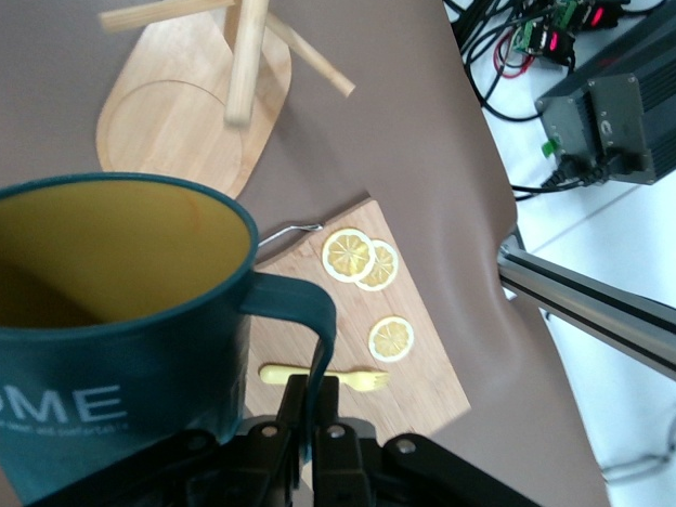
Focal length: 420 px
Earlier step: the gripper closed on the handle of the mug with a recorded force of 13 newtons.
Question: What depth would a depth sensor at the camera report for the cup at pixel (109,339)?
Answer: 3.3 in

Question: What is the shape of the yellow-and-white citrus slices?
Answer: The citrus slices are round.

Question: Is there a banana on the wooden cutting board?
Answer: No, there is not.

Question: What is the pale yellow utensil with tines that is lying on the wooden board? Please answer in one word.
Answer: Fork

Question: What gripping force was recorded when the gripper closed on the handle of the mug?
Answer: 13 newtons

